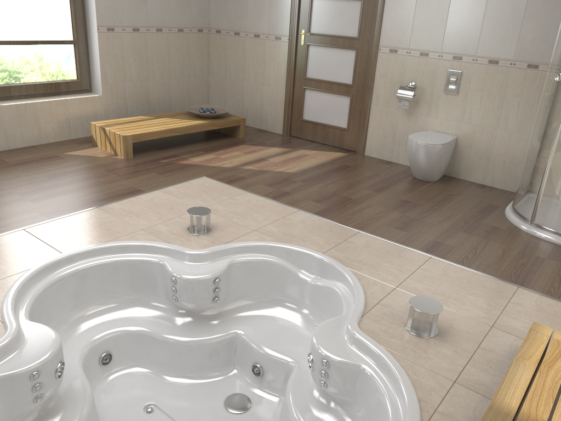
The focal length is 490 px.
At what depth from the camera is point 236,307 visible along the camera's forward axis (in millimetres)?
2944

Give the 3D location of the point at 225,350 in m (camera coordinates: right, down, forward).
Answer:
(-0.31, 0.80, 2.78)

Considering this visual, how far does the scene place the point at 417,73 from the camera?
14.5ft

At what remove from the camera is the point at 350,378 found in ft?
6.91

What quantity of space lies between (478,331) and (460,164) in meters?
2.47

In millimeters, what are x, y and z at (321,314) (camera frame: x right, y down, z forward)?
(238, 608, 2832)

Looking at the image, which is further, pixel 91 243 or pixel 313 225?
pixel 313 225

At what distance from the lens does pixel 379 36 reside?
14.9ft

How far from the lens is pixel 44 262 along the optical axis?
2564mm

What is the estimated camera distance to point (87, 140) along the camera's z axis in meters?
4.85

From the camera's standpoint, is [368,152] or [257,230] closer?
[257,230]

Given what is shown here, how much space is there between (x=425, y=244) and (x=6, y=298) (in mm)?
2365

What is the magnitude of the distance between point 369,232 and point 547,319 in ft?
3.85

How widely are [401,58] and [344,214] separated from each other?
6.11ft

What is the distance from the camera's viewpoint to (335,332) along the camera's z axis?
7.46 ft

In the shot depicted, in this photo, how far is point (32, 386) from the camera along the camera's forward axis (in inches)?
77.5

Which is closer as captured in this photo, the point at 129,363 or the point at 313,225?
the point at 129,363

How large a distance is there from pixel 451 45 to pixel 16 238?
367 cm

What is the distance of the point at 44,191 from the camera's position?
11.6ft

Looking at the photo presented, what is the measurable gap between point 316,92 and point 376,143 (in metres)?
0.88

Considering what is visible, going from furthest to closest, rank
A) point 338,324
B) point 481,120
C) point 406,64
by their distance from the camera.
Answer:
point 406,64 → point 481,120 → point 338,324

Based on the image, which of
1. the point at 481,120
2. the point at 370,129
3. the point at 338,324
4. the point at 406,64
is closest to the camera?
the point at 338,324

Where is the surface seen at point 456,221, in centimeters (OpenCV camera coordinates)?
(127, 8, 350)
